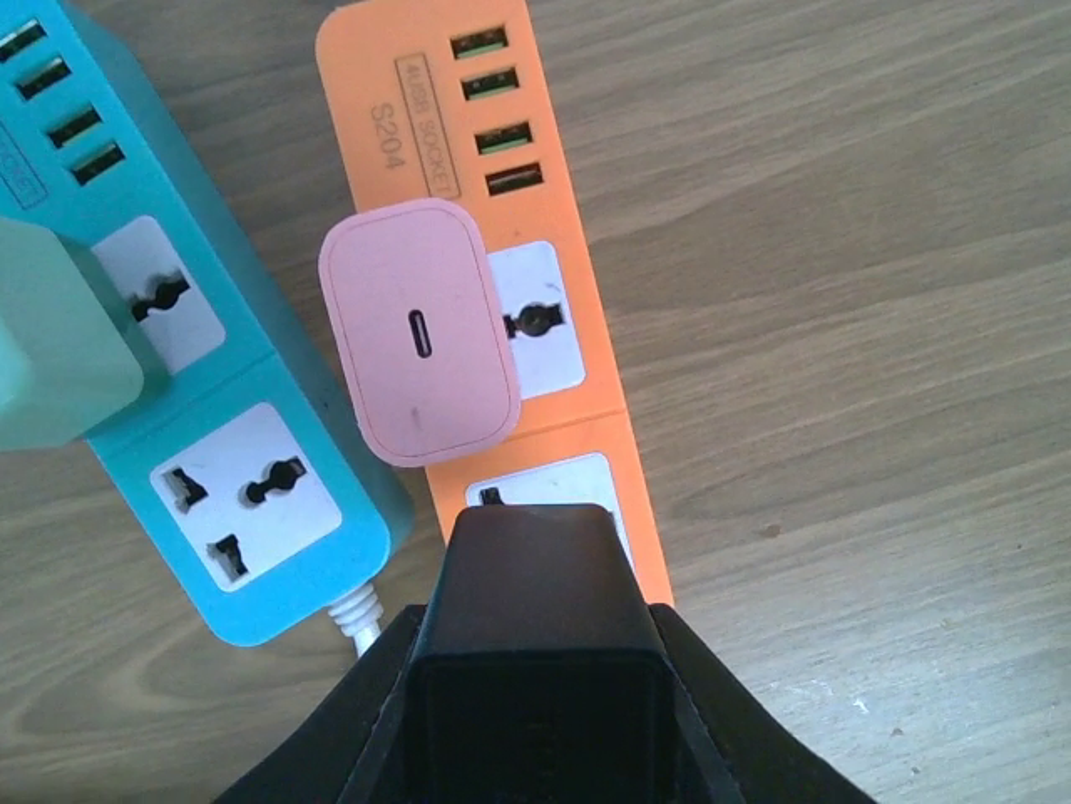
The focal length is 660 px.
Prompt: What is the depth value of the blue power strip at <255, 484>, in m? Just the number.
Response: 0.155

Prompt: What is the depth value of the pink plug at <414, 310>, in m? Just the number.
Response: 0.109

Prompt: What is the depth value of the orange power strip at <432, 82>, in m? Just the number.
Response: 0.145

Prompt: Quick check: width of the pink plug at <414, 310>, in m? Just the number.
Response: 0.027

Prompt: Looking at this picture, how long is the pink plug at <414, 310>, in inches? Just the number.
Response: 1.7

